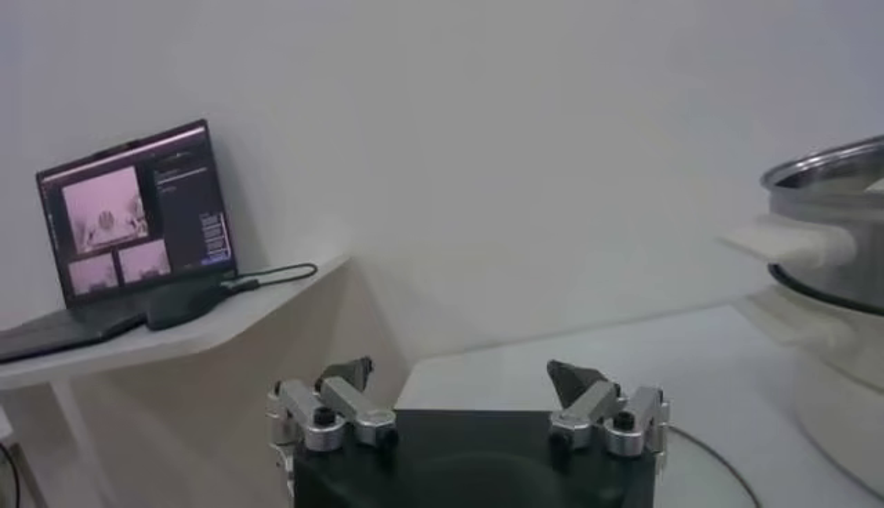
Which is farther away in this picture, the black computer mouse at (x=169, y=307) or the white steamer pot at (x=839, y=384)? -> black computer mouse
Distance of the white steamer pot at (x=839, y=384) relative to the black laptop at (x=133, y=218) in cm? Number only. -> 92.7
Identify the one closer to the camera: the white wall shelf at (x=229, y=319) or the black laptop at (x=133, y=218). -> white wall shelf
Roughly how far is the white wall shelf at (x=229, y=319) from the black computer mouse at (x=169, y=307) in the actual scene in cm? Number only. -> 7.8
